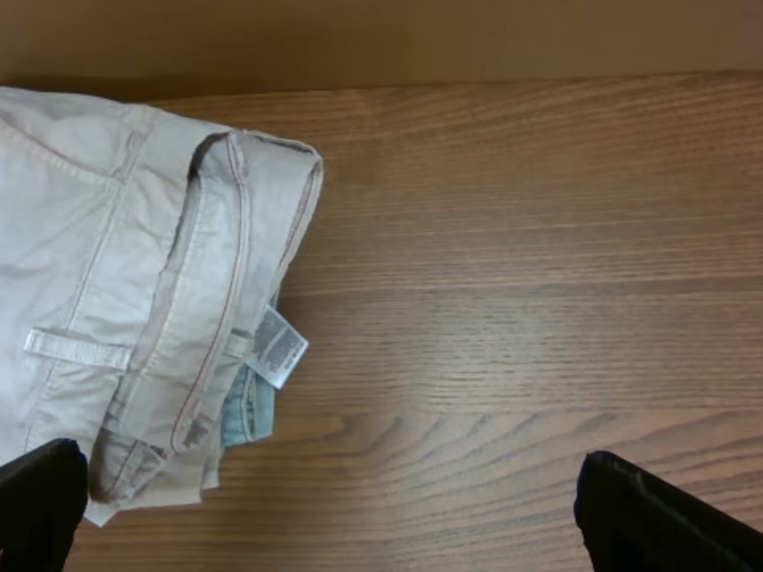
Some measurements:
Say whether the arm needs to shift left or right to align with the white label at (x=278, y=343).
left
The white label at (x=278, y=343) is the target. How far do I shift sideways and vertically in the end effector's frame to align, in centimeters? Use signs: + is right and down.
[-4, 10]
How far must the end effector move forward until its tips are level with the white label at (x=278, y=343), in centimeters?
21
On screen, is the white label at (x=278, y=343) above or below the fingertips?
above
